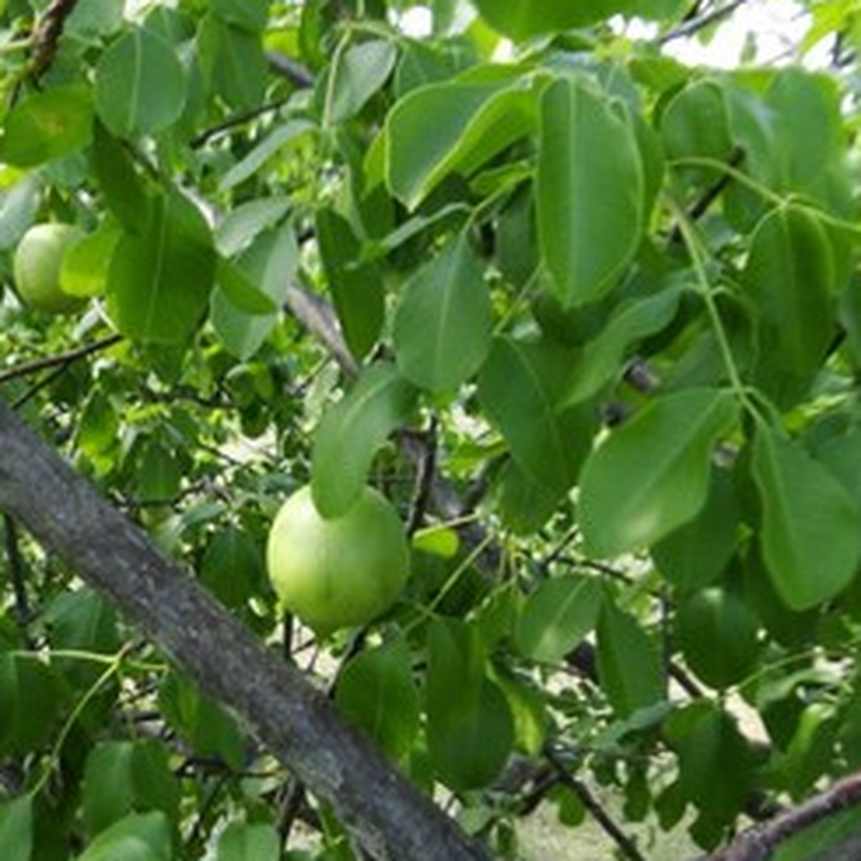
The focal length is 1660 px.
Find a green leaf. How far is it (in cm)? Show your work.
Pixel: (586, 190)
Endpoints: (582, 82), (593, 299)
Size in pixels = √((593 − 582)² + (299 − 82)²) = 217 px
True size ≈ 4.8 cm
Depth = focal length × true size / size in pixels = 1660 × 4.8 / 217 = 36.7 cm
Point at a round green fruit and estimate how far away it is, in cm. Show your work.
Pixel: (337, 561)
Endpoints: (271, 565), (411, 558)
Size in pixels = √((411 − 271)² + (565 − 558)²) = 140 px
True size ≈ 4.6 cm
Depth = focal length × true size / size in pixels = 1660 × 4.6 / 140 = 54.5 cm
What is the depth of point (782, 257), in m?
0.40
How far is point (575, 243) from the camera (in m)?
0.37
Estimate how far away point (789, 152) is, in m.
0.42
